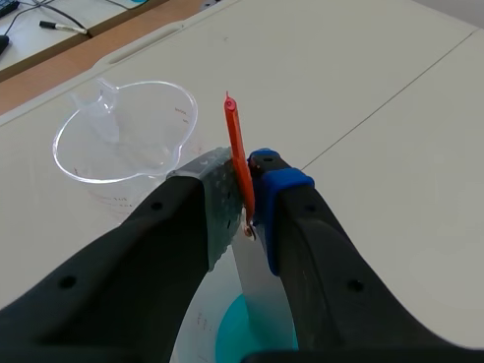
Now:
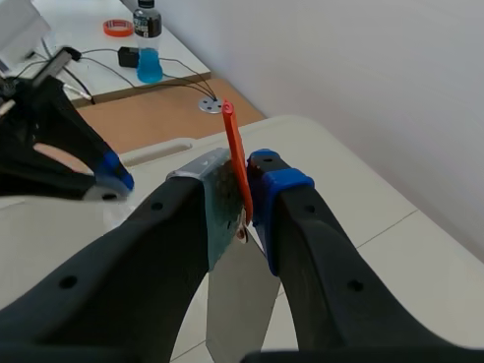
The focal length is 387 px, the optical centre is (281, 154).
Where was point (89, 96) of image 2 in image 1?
[83, 30]
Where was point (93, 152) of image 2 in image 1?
moved
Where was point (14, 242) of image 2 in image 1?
[1, 166]
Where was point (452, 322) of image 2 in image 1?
out of view
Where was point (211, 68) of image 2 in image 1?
out of view
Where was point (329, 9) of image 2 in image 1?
out of view
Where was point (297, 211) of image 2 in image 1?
on the gripper
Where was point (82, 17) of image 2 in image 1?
out of view
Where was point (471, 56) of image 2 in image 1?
out of view
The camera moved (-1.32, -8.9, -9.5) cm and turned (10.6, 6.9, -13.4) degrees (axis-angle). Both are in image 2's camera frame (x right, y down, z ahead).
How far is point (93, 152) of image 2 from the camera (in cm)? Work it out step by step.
Same point in image 1: it moved, so can't triangulate
Depth: about 26.3 cm
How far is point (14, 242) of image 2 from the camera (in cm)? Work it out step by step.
Same point in image 1: (1, 166)
Lens distortion: too large to triangulate
Depth: about 41.3 cm
